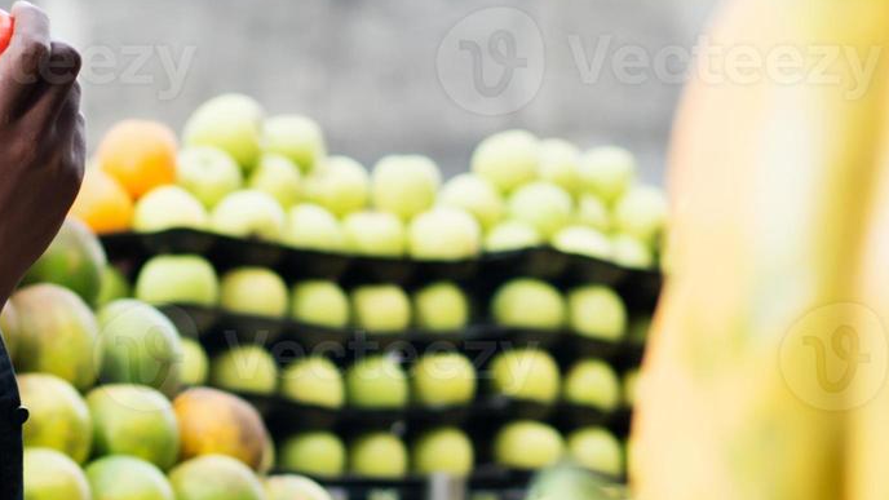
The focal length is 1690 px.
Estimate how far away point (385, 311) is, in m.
4.562
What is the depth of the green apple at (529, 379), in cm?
460.2
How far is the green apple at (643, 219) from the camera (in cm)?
512.5
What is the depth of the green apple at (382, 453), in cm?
445.7
